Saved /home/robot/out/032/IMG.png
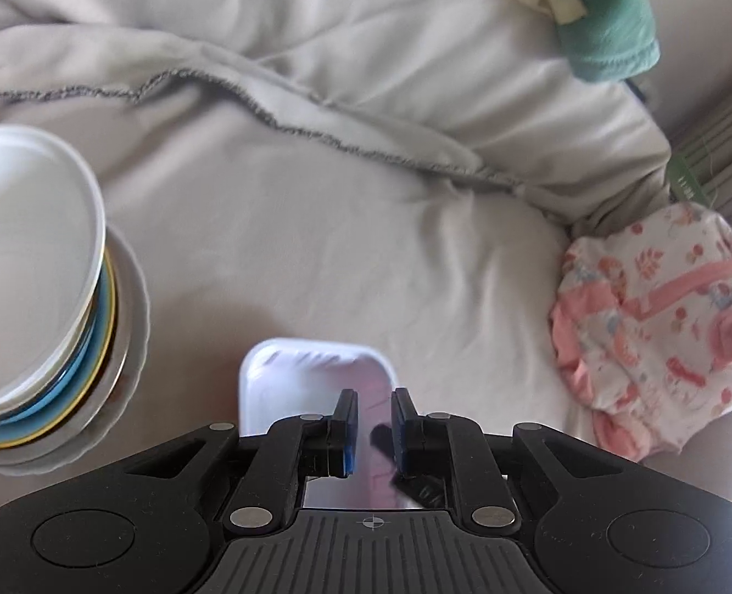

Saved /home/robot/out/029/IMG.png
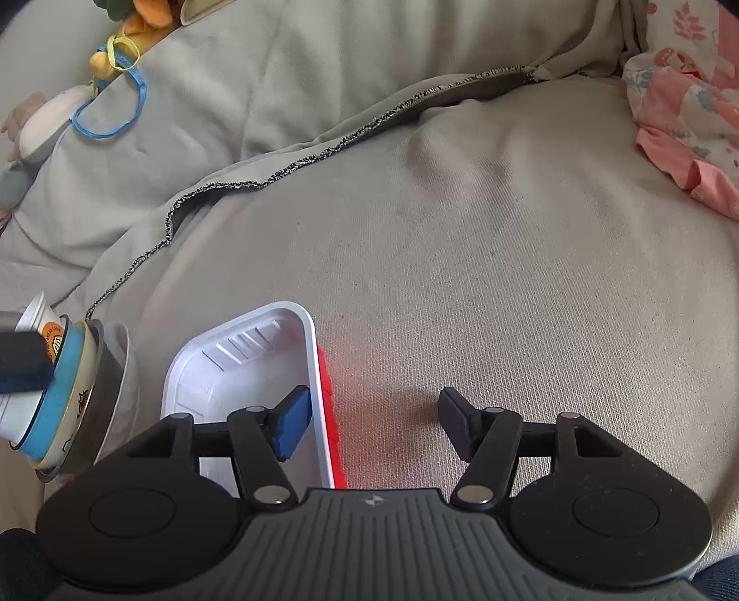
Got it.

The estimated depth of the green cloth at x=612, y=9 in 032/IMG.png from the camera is 324 mm.
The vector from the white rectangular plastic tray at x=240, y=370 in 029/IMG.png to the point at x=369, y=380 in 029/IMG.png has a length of 77 mm.
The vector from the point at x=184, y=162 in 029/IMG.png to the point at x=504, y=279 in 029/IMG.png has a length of 491 mm.
